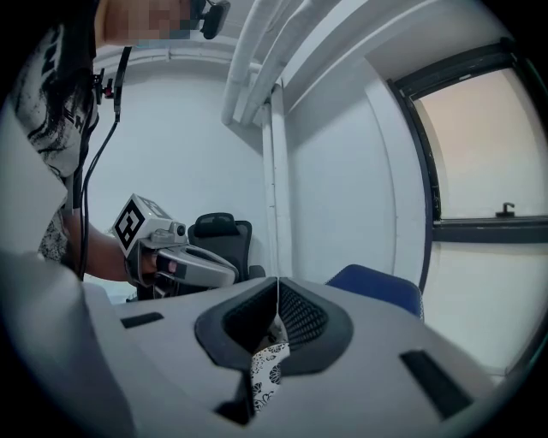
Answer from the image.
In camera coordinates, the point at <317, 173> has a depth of 78.5 cm.
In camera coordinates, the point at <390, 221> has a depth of 41.8 cm.
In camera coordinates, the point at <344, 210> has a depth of 62.5 cm.
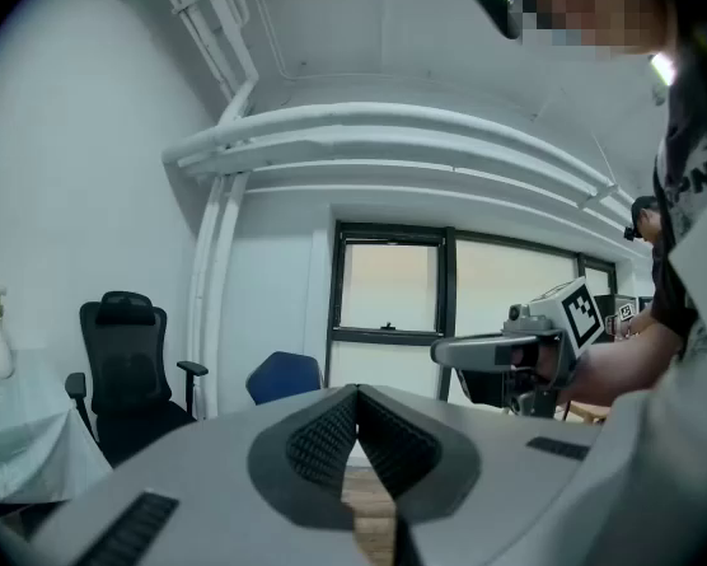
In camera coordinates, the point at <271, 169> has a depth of 122.0 cm.
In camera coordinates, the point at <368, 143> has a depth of 94.6 cm.
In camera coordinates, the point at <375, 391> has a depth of 9.8 cm.
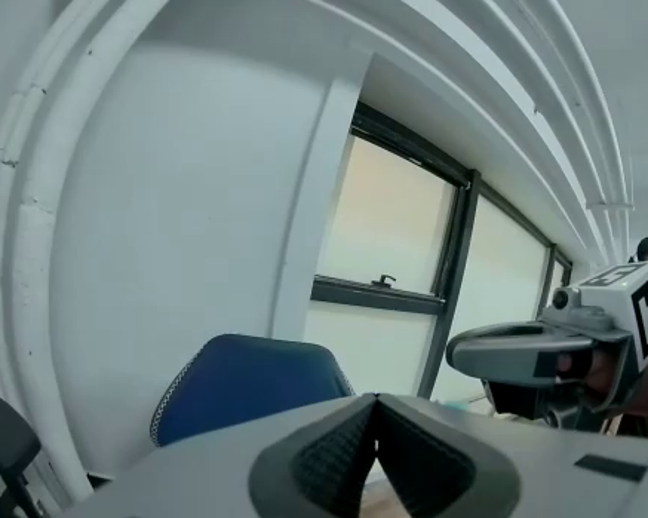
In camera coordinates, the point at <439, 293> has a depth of 118.5 cm.
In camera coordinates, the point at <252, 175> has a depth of 60.2 cm.
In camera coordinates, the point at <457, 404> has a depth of 136.6 cm.
